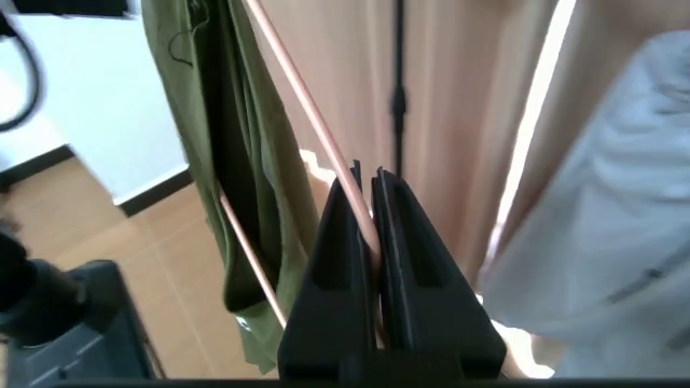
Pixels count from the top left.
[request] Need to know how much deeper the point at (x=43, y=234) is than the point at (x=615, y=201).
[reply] Approx. 140.7 centimeters
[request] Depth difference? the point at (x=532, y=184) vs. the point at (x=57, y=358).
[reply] Approx. 21.4 centimeters
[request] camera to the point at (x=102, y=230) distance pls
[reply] Approx. 169.1 centimeters
